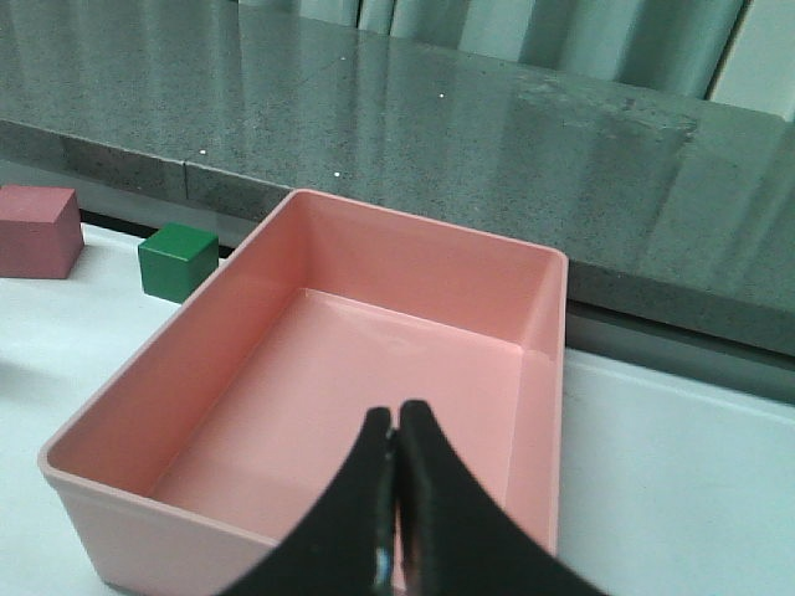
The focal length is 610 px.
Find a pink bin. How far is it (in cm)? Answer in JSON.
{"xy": [349, 307], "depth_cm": 56.5}
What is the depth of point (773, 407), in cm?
54.0
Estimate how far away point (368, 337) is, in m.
0.533
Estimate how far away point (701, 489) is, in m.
0.450
